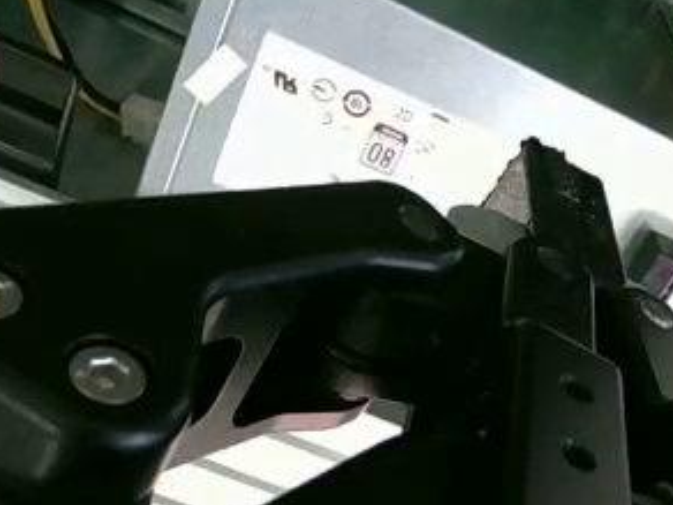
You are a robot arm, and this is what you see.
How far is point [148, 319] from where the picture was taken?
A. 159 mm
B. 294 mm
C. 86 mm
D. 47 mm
C
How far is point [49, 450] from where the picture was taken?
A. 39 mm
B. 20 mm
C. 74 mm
C
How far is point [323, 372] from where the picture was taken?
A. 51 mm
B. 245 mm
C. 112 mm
C
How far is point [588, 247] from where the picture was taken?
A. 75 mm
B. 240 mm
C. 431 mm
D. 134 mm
D
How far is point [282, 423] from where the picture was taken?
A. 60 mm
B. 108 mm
B
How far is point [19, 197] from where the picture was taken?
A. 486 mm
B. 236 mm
B
